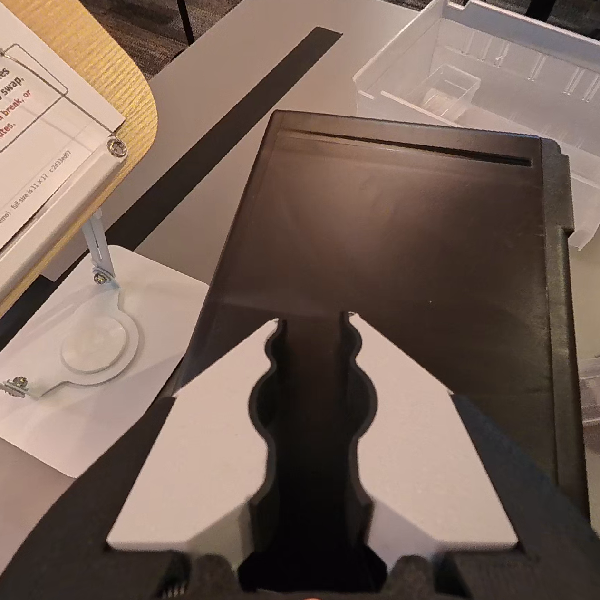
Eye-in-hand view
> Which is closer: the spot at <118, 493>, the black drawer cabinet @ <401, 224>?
spot at <118, 493>
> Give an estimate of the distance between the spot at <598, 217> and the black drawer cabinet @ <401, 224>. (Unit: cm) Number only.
31.0
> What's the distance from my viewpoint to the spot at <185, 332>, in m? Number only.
0.404
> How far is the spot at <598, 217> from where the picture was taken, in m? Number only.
0.377
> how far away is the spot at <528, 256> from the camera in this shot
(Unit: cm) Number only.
17.7
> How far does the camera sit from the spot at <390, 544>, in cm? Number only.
6.2
